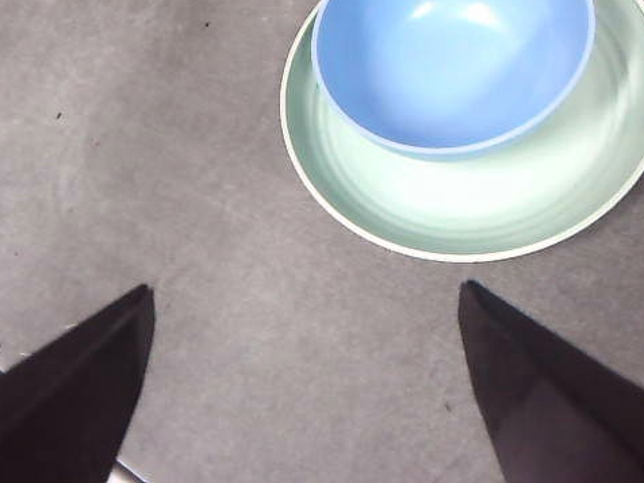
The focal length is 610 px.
Distance from the claw tips to the bowl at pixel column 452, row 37 is estimated at 10.8 inches.
Distance from the claw tips to the plate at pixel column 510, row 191 is estimated at 8.7 inches.
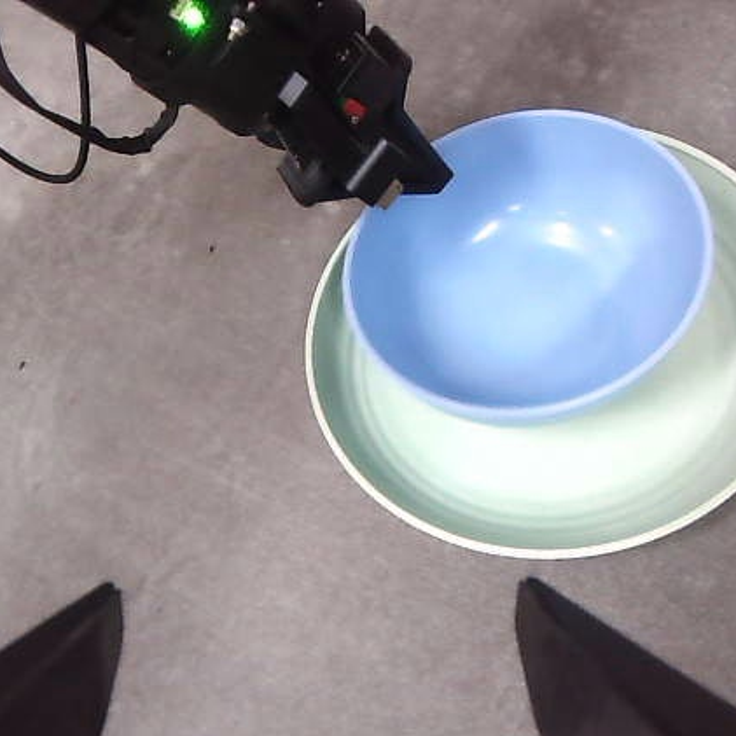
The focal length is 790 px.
Distance from the claw tips to the bowl at pixel column 534, row 263 is estimated at 11.0 inches.
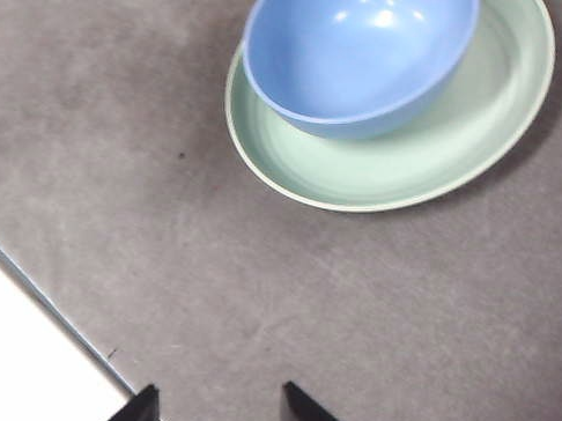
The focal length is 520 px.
Distance from the claw tips to the bowl at pixel column 359, row 57 is estimated at 12.2 inches.
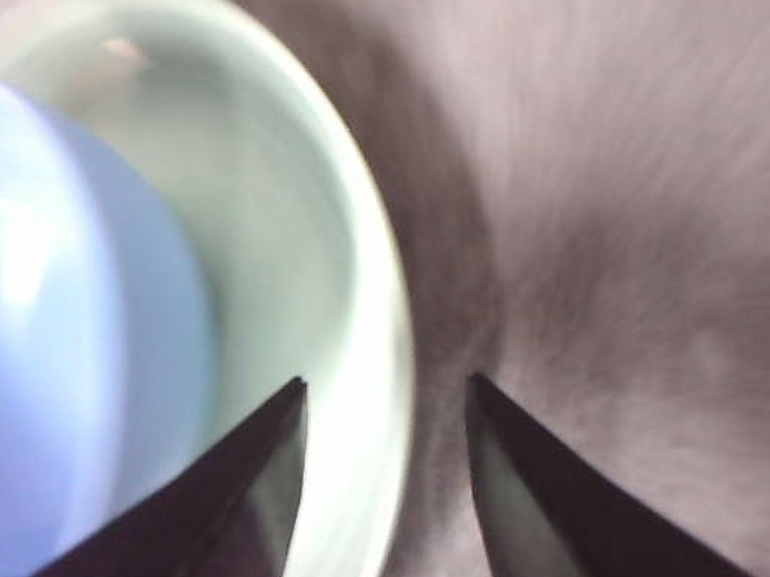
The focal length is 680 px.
Distance from the claw tips to the bowl at pixel column 23, row 330 is estimated at 4.8 inches.
